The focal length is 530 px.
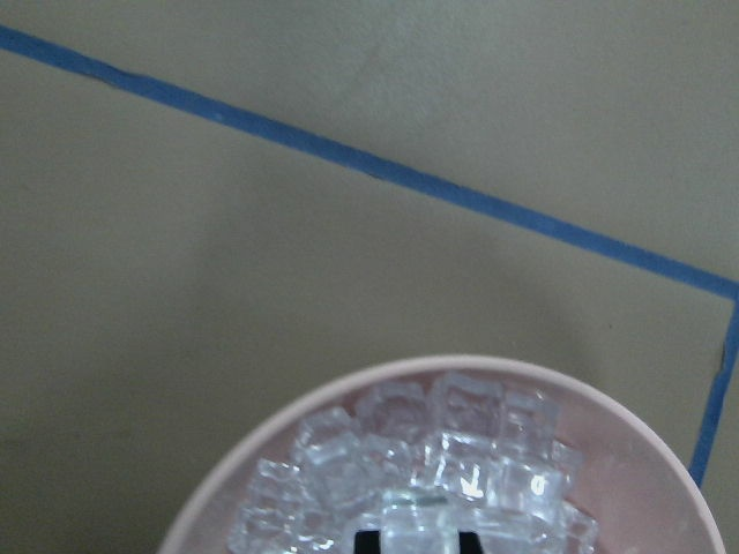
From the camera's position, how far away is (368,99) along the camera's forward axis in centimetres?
26.2

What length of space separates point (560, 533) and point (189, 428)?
0.560 ft

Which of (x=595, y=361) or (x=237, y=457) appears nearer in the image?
(x=237, y=457)

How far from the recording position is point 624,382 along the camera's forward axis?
28.2 cm

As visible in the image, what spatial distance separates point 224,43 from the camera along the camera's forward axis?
9.95 inches

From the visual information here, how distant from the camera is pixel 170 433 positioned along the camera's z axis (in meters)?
0.252

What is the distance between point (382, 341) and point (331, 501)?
0.274ft

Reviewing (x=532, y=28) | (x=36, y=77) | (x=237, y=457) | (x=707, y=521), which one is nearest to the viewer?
(x=237, y=457)

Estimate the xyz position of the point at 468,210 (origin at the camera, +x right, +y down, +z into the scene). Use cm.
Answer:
(4.9, -3.3, 27.0)

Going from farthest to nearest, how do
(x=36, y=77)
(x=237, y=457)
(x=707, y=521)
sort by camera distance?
(x=36, y=77) → (x=707, y=521) → (x=237, y=457)

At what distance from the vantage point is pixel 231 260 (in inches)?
10.02

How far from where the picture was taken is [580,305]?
0.279 m

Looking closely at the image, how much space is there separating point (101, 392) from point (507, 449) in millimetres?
183

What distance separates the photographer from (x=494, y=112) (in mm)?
271

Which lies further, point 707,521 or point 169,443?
point 169,443

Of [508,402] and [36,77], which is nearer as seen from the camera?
[508,402]

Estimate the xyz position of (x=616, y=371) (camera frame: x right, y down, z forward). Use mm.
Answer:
(129, 51, 282)

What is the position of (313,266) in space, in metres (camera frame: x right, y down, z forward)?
(-0.028, -0.004, 0.260)

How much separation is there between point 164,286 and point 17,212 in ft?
0.237

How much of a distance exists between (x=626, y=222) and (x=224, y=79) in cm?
21.6

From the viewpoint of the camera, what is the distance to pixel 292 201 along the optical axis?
0.846 ft

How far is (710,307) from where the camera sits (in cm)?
28.9

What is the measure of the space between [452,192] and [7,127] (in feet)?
0.684
